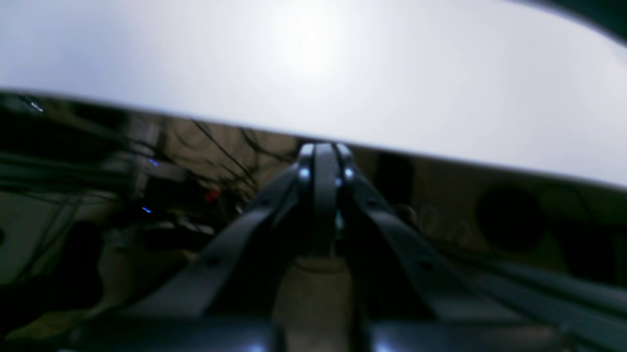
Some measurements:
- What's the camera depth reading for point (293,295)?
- Around 98.4 centimetres.
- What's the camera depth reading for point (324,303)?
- Around 98.1 centimetres.
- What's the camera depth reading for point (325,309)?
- Around 97.9 centimetres.
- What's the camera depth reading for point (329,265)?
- Around 99.7 centimetres.
